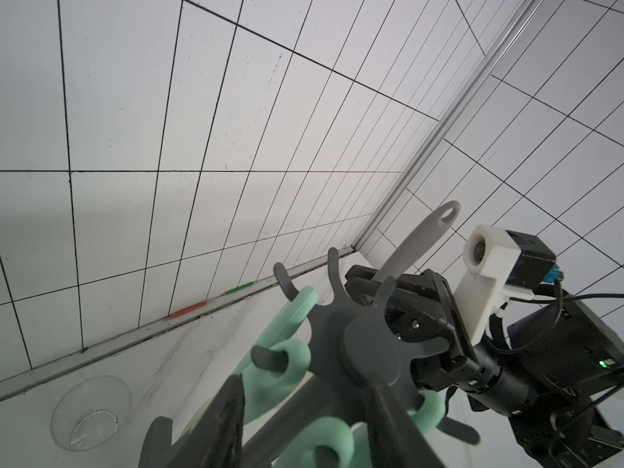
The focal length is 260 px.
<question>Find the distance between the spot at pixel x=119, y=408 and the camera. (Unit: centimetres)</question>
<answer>35.2 cm.</answer>
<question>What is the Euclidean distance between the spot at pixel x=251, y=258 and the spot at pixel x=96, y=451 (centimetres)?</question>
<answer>35.3 cm.</answer>
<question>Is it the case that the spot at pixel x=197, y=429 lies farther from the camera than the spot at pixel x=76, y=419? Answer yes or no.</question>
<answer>No.</answer>
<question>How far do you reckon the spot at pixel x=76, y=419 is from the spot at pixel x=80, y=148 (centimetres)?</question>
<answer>32.3 cm.</answer>
